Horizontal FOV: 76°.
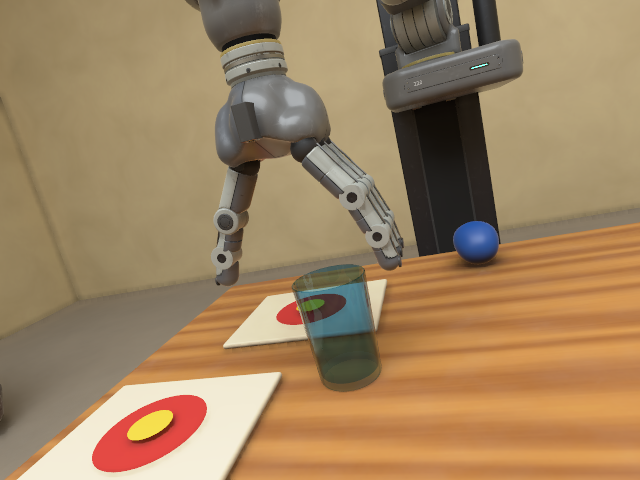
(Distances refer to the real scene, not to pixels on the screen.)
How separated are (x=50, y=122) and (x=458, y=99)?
120.94 inches

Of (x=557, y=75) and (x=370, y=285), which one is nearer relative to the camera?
(x=370, y=285)

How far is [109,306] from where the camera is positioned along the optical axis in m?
2.926

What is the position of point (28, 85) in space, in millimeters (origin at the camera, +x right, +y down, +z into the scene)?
(-2110, -1118, 2950)

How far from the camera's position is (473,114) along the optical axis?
3.459ft

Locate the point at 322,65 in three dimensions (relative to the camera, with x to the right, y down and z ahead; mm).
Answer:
(15, -1049, 2451)

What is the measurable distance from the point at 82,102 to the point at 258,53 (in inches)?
122.52

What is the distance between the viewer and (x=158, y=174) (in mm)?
2895

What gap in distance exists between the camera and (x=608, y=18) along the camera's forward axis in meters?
2.075

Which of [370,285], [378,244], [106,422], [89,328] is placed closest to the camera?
[378,244]

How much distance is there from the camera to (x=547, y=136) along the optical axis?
7.463 ft

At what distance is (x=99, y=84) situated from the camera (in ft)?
9.250

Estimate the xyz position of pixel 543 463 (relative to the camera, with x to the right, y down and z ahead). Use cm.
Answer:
(14.9, 14.9, 27.2)

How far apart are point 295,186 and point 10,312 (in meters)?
2.169

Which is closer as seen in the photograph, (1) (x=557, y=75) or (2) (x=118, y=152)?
(1) (x=557, y=75)

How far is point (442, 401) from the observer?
357 mm

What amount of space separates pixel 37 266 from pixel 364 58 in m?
2.792

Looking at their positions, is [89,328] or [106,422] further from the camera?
[89,328]

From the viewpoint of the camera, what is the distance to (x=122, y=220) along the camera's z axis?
3.065m

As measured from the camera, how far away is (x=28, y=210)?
308.5cm

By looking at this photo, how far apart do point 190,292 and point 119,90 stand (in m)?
1.469

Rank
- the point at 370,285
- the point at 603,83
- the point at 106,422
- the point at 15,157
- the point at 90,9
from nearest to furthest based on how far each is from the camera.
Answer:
the point at 106,422, the point at 370,285, the point at 603,83, the point at 90,9, the point at 15,157

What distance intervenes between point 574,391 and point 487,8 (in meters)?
0.963
